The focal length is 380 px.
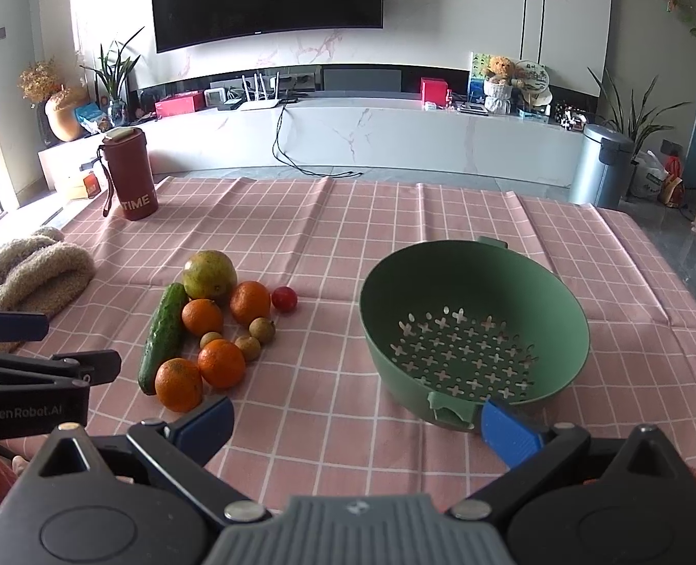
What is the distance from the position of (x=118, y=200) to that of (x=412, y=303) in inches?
23.96

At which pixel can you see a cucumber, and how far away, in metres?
[163, 334], 0.337 metres

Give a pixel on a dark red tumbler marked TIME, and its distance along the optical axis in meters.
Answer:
(128, 175), 0.558 meters

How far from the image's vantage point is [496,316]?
1.231ft

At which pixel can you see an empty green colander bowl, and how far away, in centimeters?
(473,270), 37.0 centimeters

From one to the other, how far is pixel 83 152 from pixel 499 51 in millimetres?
2352

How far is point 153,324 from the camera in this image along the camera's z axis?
13.69 inches

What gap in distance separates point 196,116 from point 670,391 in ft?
6.705

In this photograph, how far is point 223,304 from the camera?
1.366 feet

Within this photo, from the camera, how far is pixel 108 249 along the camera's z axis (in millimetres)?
518

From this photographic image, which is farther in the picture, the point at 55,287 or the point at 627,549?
the point at 55,287

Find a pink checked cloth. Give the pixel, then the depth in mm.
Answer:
(313,230), 543 mm

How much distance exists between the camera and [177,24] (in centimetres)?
151.1

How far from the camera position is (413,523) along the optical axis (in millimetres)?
50

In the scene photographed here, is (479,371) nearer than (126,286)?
Yes

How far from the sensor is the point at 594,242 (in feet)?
1.721

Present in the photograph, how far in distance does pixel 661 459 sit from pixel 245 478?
0.273 m

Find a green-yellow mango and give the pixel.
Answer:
(208, 275)

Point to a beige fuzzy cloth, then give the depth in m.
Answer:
(31, 270), 0.378 m

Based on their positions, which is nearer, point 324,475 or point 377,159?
point 324,475

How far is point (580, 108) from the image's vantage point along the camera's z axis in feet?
5.345

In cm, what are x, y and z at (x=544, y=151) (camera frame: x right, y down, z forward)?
(93.5, -64.7, 160.8)

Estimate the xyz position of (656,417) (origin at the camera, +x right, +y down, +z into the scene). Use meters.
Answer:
(0.305, 0.128, 0.272)
